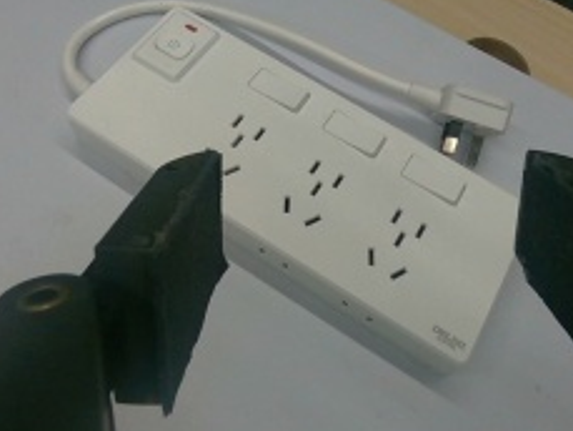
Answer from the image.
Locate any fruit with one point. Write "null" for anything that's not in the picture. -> null
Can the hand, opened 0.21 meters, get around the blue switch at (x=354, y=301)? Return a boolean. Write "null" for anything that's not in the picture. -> null
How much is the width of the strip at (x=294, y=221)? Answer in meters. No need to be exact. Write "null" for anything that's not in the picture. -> 0.10 meters
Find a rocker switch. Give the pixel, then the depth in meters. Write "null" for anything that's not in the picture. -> (x=173, y=48), 0.28 meters
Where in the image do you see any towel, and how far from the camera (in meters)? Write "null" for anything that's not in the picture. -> null
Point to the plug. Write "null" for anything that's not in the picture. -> (x=474, y=114)
